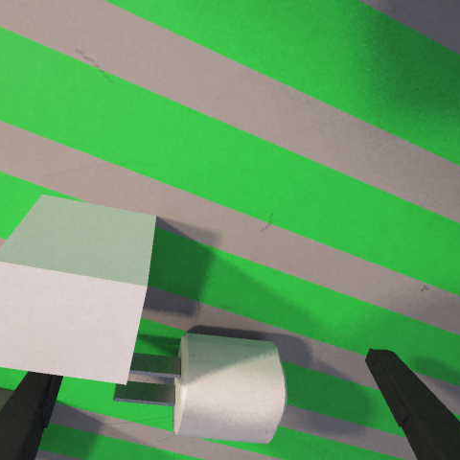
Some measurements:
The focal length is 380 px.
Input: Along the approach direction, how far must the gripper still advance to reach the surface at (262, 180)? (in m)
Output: roughly 0.014 m
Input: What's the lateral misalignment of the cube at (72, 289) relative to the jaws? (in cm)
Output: left: 3.1 cm
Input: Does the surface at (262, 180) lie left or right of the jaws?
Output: right
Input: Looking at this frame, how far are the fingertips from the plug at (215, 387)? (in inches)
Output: roughly 0.3 in
